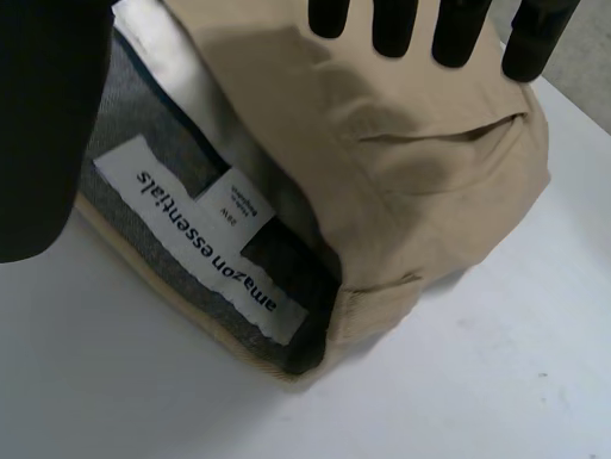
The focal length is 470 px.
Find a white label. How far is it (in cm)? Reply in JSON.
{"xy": [236, 208], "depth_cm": 16.4}
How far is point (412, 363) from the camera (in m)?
0.165
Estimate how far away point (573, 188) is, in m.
0.379
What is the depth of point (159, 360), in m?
0.122
